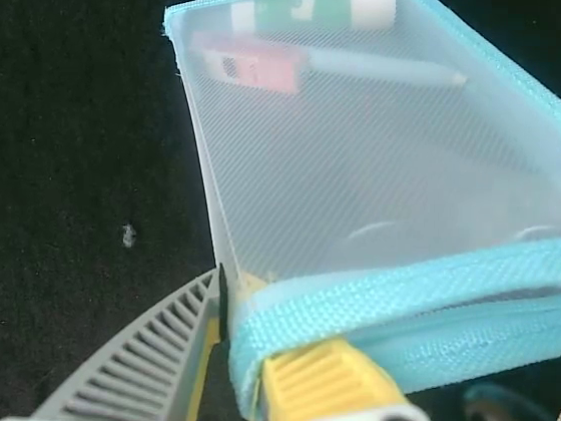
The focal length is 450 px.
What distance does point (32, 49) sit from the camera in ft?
0.86

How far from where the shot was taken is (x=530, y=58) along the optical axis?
0.27 m

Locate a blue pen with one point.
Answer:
[384,67]

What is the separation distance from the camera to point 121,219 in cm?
26.9

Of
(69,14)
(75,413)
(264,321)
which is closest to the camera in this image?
(75,413)

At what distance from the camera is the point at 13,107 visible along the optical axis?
264 millimetres

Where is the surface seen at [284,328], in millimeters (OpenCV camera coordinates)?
(1, 27, 103)

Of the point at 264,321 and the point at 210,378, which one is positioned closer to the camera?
the point at 264,321

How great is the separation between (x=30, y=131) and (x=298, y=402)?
0.806 ft

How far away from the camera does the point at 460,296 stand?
108 millimetres

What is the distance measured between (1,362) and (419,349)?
10.41 inches

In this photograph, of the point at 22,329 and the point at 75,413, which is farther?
the point at 22,329

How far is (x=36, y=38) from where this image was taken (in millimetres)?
261

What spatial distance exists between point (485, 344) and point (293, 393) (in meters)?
0.06

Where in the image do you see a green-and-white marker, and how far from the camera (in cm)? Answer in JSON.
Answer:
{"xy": [310, 8], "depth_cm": 24.3}

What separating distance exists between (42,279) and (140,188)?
8.1 centimetres

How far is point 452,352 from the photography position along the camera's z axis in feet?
0.39

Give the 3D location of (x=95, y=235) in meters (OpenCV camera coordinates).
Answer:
(-0.110, 0.015, 0.270)

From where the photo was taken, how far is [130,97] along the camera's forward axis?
26.4 cm
